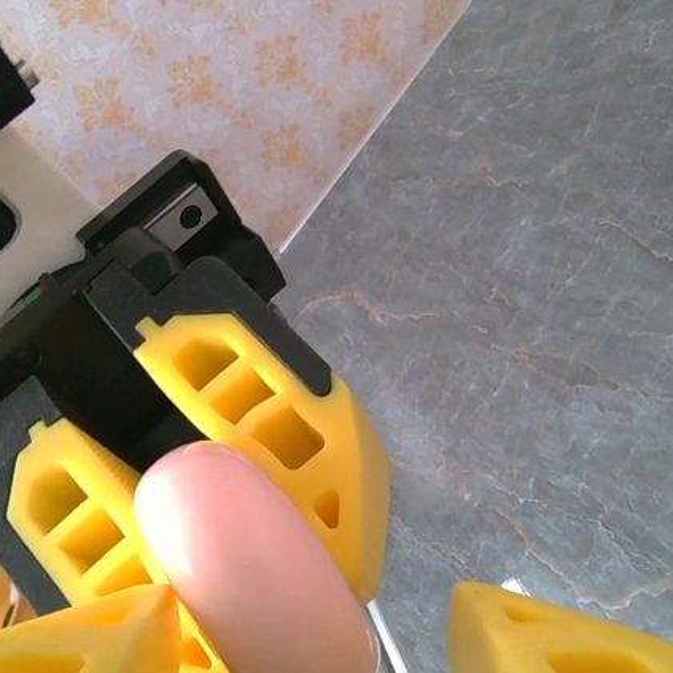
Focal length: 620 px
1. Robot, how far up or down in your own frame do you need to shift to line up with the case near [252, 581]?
up: 9mm
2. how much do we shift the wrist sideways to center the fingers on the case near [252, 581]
left: 9mm
